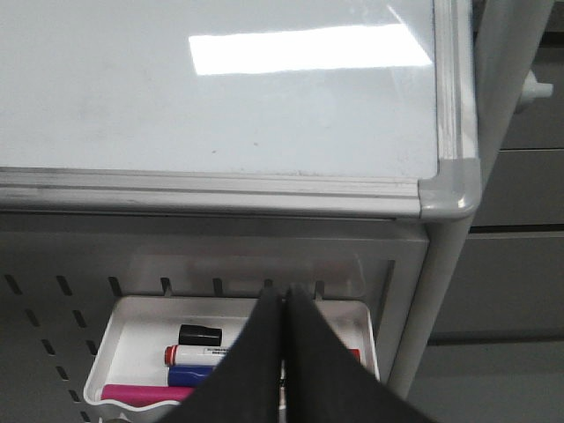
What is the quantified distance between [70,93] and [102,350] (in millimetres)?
190

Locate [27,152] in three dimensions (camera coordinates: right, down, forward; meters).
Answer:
(-0.135, -0.026, 0.227)

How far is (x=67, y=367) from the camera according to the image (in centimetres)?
41.9

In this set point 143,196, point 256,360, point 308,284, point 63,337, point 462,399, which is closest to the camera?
point 256,360

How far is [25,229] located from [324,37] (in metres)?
0.226

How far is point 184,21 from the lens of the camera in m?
0.244

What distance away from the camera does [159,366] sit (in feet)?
1.062

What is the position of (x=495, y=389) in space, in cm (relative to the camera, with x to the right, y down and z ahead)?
(51.2, 45.7, 106.1)

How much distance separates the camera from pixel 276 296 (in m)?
0.105

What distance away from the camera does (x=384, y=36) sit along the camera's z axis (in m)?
0.243

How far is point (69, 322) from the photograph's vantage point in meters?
0.377

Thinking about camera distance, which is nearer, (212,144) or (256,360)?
(256,360)

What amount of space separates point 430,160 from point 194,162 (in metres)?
0.125

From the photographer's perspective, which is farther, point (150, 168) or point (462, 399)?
point (462, 399)

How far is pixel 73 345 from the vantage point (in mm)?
397

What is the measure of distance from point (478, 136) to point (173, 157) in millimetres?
165

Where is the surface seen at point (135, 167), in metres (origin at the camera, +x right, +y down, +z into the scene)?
(-0.079, -0.018, 0.226)

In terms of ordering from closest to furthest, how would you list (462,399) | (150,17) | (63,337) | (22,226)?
1. (150,17)
2. (22,226)
3. (63,337)
4. (462,399)

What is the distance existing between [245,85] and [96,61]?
0.271 feet

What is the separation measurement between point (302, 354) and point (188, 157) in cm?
16.6

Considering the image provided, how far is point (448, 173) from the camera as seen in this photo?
0.226m

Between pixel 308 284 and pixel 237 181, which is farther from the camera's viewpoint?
pixel 308 284

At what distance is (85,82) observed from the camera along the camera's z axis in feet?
0.774
